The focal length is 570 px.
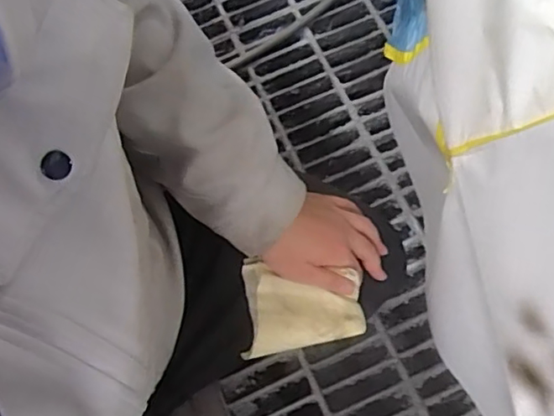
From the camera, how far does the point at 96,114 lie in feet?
0.911

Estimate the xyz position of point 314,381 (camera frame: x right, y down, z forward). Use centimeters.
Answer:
(5.6, 25.9, 85.7)

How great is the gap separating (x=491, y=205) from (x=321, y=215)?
20.2cm

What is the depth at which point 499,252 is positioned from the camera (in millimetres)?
434

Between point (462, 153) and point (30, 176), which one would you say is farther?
point (462, 153)

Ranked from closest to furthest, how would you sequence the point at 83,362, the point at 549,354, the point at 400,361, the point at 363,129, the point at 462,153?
1. the point at 83,362
2. the point at 549,354
3. the point at 462,153
4. the point at 400,361
5. the point at 363,129

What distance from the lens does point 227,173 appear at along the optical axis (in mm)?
523

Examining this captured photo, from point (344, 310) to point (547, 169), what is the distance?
29.5 centimetres

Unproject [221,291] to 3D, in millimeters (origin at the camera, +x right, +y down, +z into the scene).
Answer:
(-56, 84, 577)

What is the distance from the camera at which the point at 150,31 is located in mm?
467

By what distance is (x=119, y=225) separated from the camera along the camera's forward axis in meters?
0.308

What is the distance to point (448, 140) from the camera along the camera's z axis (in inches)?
18.49

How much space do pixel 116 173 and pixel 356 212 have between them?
382mm

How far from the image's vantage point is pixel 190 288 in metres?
0.566

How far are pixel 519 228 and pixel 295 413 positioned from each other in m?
0.543

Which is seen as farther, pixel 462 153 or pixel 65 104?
pixel 462 153

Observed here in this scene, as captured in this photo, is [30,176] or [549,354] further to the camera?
[549,354]

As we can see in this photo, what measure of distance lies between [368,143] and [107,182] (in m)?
0.721

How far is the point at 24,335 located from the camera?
26.6cm

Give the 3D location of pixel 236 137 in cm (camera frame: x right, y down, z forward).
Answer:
(-3.6, -6.3, 51.3)

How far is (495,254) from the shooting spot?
1.435 ft

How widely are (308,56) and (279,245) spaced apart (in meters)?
0.529

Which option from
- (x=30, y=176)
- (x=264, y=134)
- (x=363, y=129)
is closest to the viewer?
(x=30, y=176)
